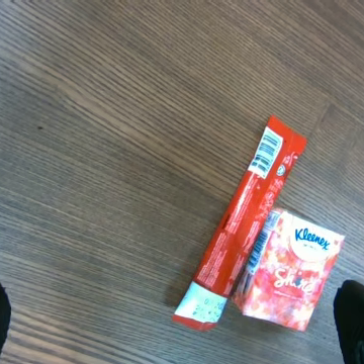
### What's the horizontal offset of the barcode at (264, 156) from the tool tip in this view?
[A] 62 mm right
[B] 62 mm left
A

### What's the horizontal offset of the red stick packet at (246, 224) from the tool tip in this view?
[A] 49 mm left
[B] 49 mm right
B

### 94 mm forward along the gripper axis — would that still leave it short of the red stick packet at (246, 224)?
[A] No
[B] Yes
B

### In gripper-forward terms, how far away is the barcode at (264, 156) from the tips?
[A] 260 mm
[B] 138 mm
B

